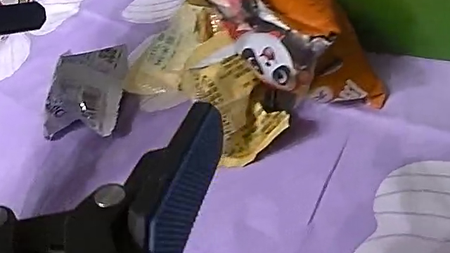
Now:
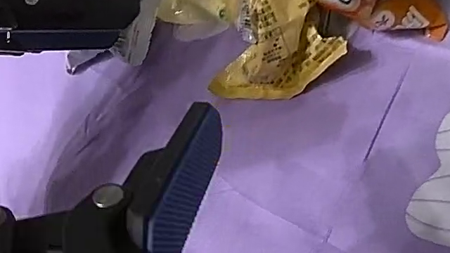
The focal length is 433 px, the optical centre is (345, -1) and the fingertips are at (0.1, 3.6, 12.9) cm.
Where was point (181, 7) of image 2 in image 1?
[144, 79]
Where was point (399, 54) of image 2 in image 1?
[340, 123]
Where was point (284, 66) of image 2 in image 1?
[234, 139]
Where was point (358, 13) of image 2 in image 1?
[296, 91]
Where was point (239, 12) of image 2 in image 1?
[193, 88]
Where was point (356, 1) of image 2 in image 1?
[292, 82]
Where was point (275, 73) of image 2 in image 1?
[227, 145]
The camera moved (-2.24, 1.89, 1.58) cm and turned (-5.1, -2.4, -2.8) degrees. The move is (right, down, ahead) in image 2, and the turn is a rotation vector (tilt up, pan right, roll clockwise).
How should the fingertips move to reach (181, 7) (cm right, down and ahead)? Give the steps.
In image 1: (144, 79)
Lens distortion: too large to triangulate
Estimated depth ≈ 26.8 cm
Right of the camera ≈ -10.7 cm
Down from the camera ≈ 0.5 cm
Offset = (right, down, depth) - fingertips = (-10.7, 0.5, 26.8) - (0.1, 3.6, 12.9) = (-10.8, -3.1, 13.9) cm
Between the fingers? no
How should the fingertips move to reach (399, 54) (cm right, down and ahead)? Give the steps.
In image 1: (340, 123)
Lens distortion: small
Without the rotation = (340, 123) rotated by (5.1, 2.4, 2.8) degrees = (353, 82)
Parallax in x = 353 - 399 = -46 px
Pixels from centre = 353 - 345 = 8 px
Depth = (focal length · move right - pixels from centre · move ahead) / parallax = (433 · (-2.24) - 8 · 1.58) / (-46) = (-969.92 - 12.64) / (-46) = -982.56 / (-46) = 21.4 cm
Right of the camera = (x - centre x) · depth / focal length = (399 - 345) · 21.4 / 433 = 2.7 cm
Down from the camera = (y - centre y) · depth / focal length = (54 - (-1)) · 21.4 / 433 = 2.7 cm
Offset = (right, down, depth) - fingertips = (2.7, 2.7, 21.4) - (0.1, 3.6, 12.9) = (2.6, -0.9, 8.5) cm
Between the fingers? no
